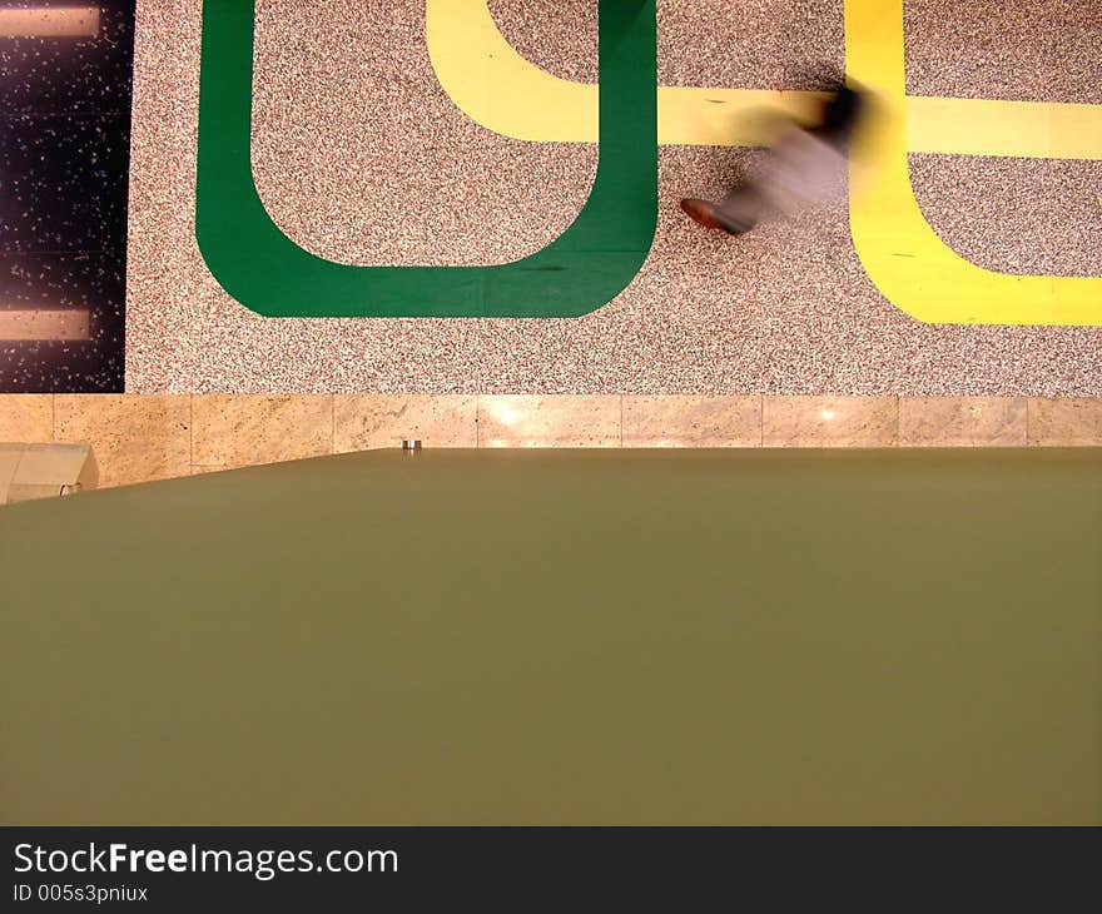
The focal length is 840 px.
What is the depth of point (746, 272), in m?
3.522
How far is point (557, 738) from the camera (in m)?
0.893
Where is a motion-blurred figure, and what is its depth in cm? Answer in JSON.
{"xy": [789, 168], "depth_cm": 356.5}
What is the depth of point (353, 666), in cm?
92.6
